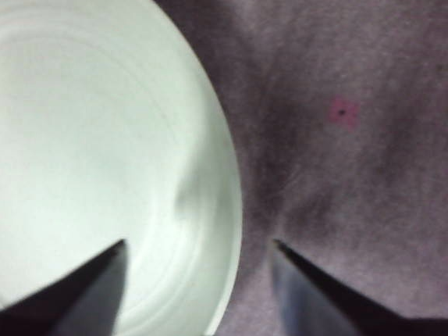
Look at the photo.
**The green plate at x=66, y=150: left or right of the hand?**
left

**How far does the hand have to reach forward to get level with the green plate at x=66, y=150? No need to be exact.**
approx. 60 millimetres

